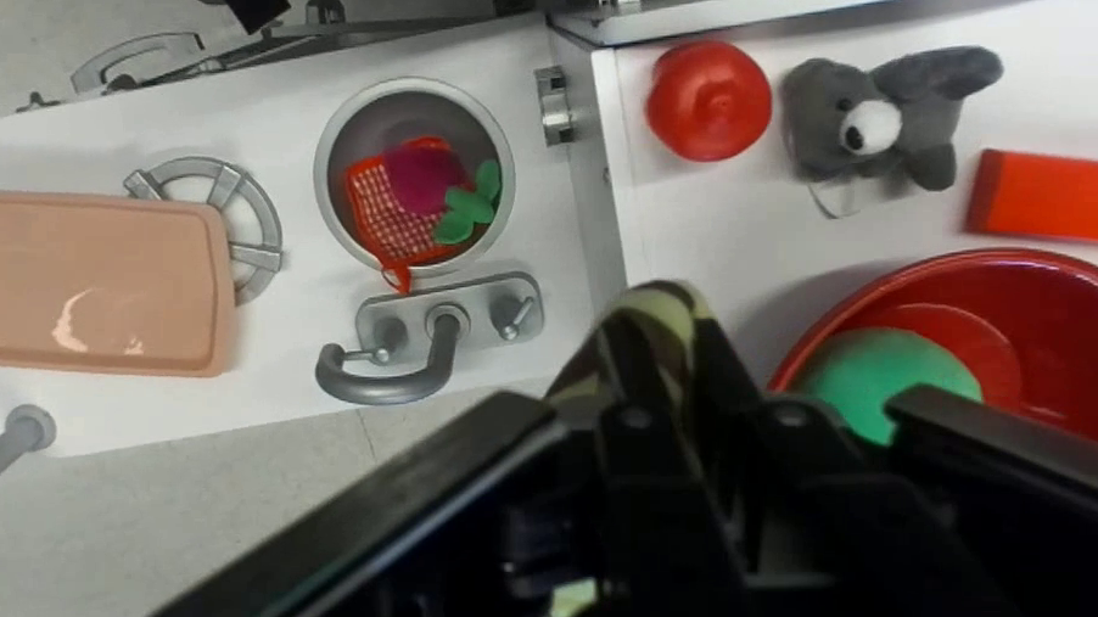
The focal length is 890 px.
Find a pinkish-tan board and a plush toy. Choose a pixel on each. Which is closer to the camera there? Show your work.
Pinkish-tan board: at (89, 273), depth ≈ 72.8 cm
Plush toy: at (868, 121), depth ≈ 29.3 cm
Compare the depths: 29.3 < 72.8
Closer: plush toy
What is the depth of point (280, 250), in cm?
73.8
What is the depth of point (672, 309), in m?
0.17
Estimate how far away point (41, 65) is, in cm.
115.5
